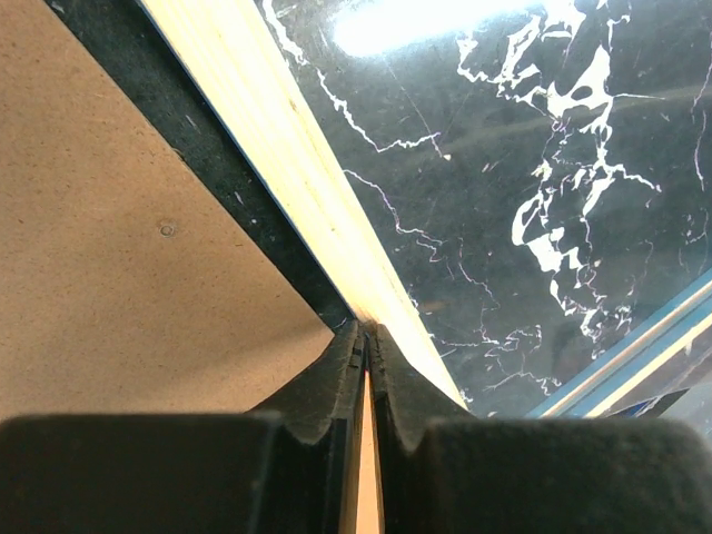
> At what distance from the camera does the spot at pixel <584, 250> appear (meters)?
approximately 0.217 m
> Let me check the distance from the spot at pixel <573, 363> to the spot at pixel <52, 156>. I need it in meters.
approximately 0.268 m
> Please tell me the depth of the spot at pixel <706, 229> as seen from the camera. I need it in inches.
approximately 10.4 in
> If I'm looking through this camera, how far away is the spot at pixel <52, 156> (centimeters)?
approximately 9.8 cm
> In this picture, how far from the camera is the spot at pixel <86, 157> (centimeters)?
approximately 10.1 cm
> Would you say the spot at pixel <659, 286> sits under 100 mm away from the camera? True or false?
false
